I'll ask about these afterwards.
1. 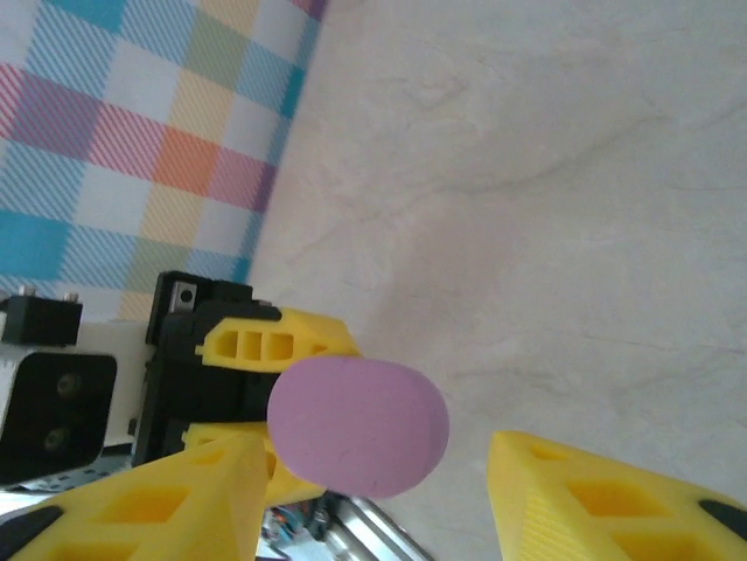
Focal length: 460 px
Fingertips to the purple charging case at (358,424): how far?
The purple charging case at (358,424) lies roughly 4.5 cm from the fingertips.
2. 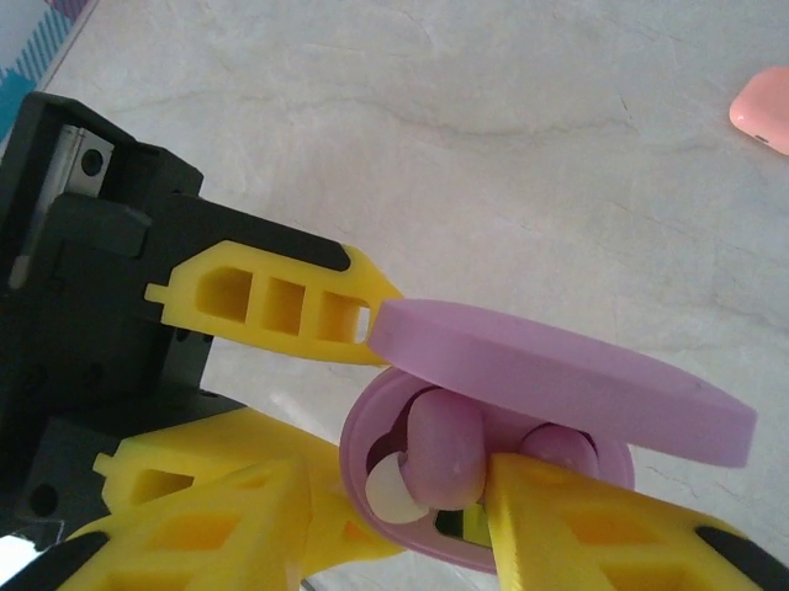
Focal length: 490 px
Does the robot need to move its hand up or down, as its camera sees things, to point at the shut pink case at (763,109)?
For the fingers to point right at the shut pink case at (763,109), the wrist-cam view says move up.
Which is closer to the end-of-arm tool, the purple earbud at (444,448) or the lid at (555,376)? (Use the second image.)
Of the purple earbud at (444,448) and the lid at (555,376), the manipulator's fingertips sit nearer to the purple earbud.
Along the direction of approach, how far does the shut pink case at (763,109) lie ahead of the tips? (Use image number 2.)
For the fingertips to be even with the shut pink case at (763,109), the arm must advance 27.3 cm.
